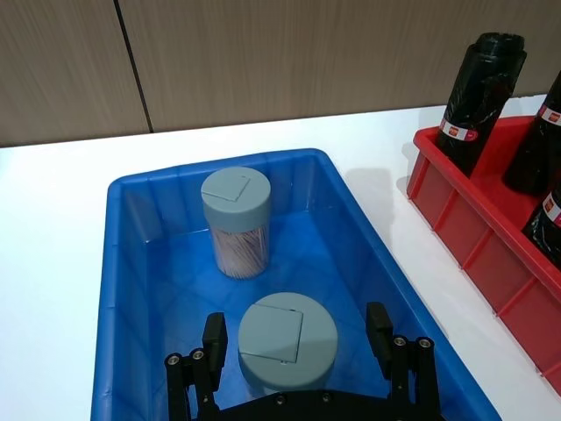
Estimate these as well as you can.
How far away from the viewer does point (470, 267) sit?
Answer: Point (470, 267) sits about 0.296m away.
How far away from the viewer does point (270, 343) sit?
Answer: Point (270, 343) sits about 0.159m away.
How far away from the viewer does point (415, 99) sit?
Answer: Point (415, 99) sits about 0.512m away.
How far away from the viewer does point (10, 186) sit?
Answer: Point (10, 186) sits about 0.359m away.
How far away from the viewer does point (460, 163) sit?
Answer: Point (460, 163) sits about 0.310m away.
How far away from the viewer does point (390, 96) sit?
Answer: Point (390, 96) sits about 0.497m away.
